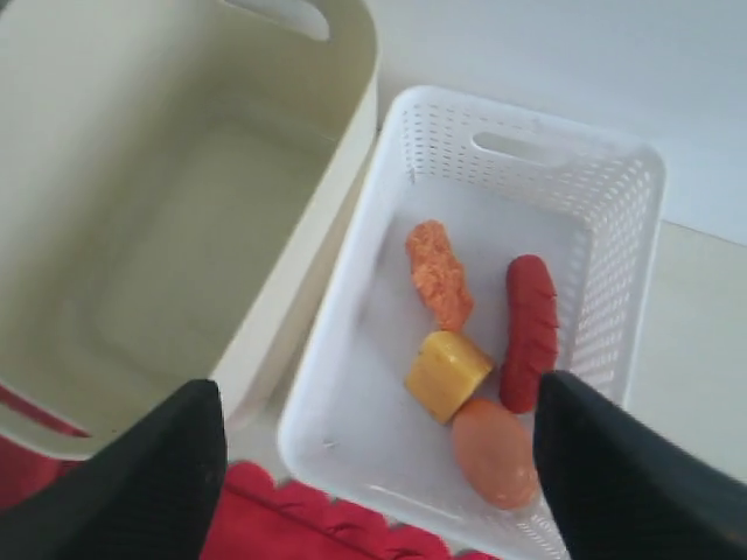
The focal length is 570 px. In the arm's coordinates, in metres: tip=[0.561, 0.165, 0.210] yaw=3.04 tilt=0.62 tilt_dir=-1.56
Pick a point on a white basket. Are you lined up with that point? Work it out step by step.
White basket: at (376, 391)
Going straight down, the gripper lands at: (394, 413)
Offset right in the picture ≈ -0.011 m
Offset up in the picture ≈ 0.013 m
Picture right, in the arm's axes = (cos(yaw), sin(yaw)) = (cos(3.04), sin(3.04)) = (-0.995, 0.101)
Picture up, in the arm's axes = (-sin(yaw), cos(yaw)) = (-0.101, -0.995)
Move = offset right × picture right + offset up × picture up = -0.011 × (-0.995, 0.101) + 0.013 × (-0.101, -0.995) = (0.010, -0.014) m
Goal = tip + move = (0.561, 0.165) + (0.010, -0.014) = (0.571, 0.151) m
Length of the move = √(0.010² + (-0.014)²) = 0.017 m
Lined up (within 0.02 m)? 0.017 < 0.02, so yes
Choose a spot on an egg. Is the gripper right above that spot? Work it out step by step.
Egg: at (496, 453)
Going straight down, the gripper lands at: (394, 413)
Offset right in the picture ≈ 0.054 m
Offset up in the picture ≈ -0.019 m
Picture right, in the arm's axes = (cos(yaw), sin(yaw)) = (cos(3.04), sin(3.04)) = (-0.995, 0.101)
Picture up, in the arm's axes = (-sin(yaw), cos(yaw)) = (-0.101, -0.995)
Move = offset right × picture right + offset up × picture up = 0.054 × (-0.995, 0.101) + (-0.019) × (-0.101, -0.995) = (-0.052, 0.024) m
Goal = tip + move = (0.561, 0.165) + (-0.052, 0.024) = (0.509, 0.189) m
Length of the move = √((-0.052)² + 0.024²) = 0.057 m
Lined up (within 0.02 m)? 0.057 ≥ 0.02, so no
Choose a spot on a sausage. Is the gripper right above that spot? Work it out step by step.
Sausage: at (531, 328)
Going straight down, the gripper lands at: (394, 413)
Offset right in the picture ≈ 0.080 m
Offset up in the picture ≈ 0.049 m
Picture right, in the arm's axes = (cos(yaw), sin(yaw)) = (cos(3.04), sin(3.04)) = (-0.995, 0.101)
Picture up, in the arm's axes = (-sin(yaw), cos(yaw)) = (-0.101, -0.995)
Move = offset right × picture right + offset up × picture up = 0.080 × (-0.995, 0.101) + 0.049 × (-0.101, -0.995) = (-0.085, -0.041) m
Goal = tip + move = (0.561, 0.165) + (-0.085, -0.041) = (0.476, 0.124) m
Length of the move = √((-0.085)² + (-0.041)²) = 0.094 m
Lined up (within 0.02 m)? 0.094 ≥ 0.02, so no
